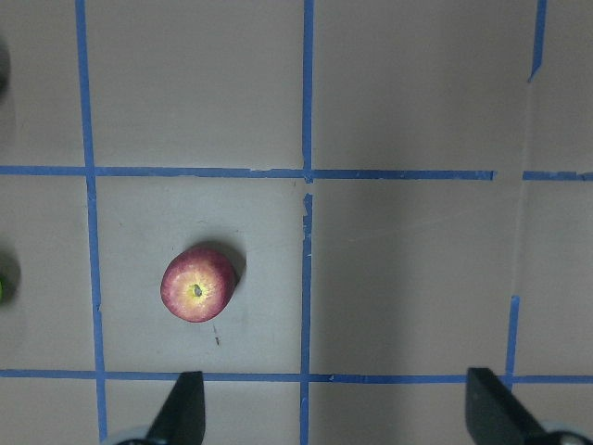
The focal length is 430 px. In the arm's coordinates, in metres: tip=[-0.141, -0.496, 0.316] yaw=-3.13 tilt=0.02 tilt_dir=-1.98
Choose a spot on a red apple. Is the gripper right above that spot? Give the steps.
Red apple: at (198, 278)
Going straight down, the gripper lands at: (310, 247)
Gap right in the picture ≈ -0.112 m
Gap up in the picture ≈ -0.021 m
Picture right, in the arm's axes = (cos(yaw), sin(yaw)) = (cos(-3.13), sin(-3.13)) = (-1.000, -0.012)
Picture up, in the arm's axes = (-sin(yaw), cos(yaw)) = (0.012, -1.000)
Move = gap right × picture right + gap up × picture up = -0.112 × (-1.000, -0.012) + (-0.021) × (0.012, -1.000) = (0.112, 0.022) m
Target = tip + move = (-0.141, -0.496) + (0.112, 0.022) = (-0.029, -0.474) m
Distance to move = √(0.112² + 0.022²) = 0.114 m
Lined up (within 0.02 m)? 0.114 ≥ 0.02, so no
